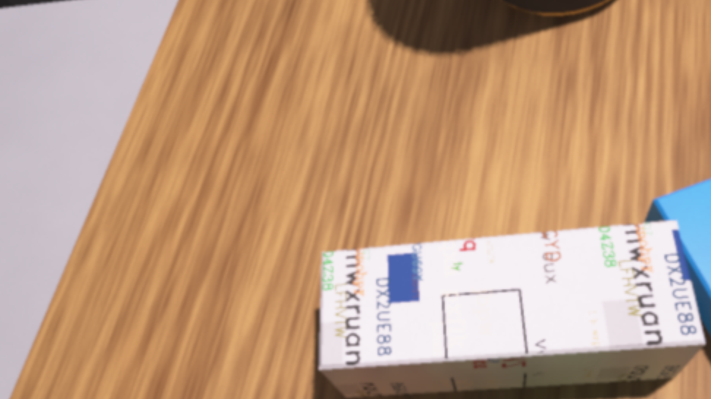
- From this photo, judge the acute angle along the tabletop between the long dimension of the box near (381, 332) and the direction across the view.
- roughly 0 deg
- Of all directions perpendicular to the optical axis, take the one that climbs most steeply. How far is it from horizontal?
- roughly 32 deg
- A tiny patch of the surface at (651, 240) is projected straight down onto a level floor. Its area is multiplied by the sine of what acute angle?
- roughly 90 deg
